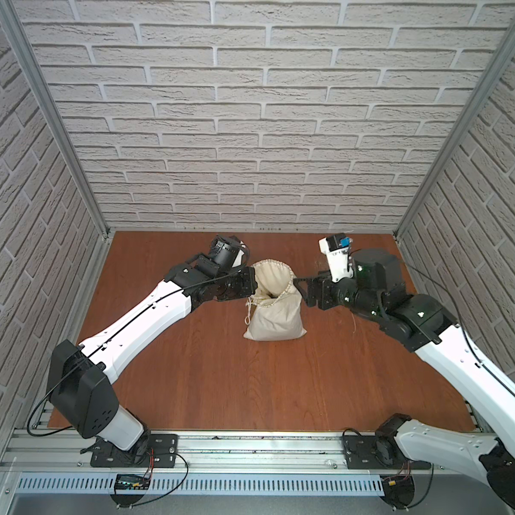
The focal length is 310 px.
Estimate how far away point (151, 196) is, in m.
1.143
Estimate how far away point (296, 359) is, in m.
0.910
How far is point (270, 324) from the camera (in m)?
0.856
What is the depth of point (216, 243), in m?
0.600
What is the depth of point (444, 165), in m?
1.000
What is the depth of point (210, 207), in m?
1.178
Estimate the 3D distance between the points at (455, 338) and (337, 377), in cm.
47.2
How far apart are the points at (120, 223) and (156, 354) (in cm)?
58.5
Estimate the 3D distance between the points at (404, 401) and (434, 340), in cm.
49.4
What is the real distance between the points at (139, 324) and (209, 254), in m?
0.194
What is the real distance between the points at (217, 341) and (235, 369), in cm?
10.3
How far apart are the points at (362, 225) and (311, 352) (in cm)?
60.7
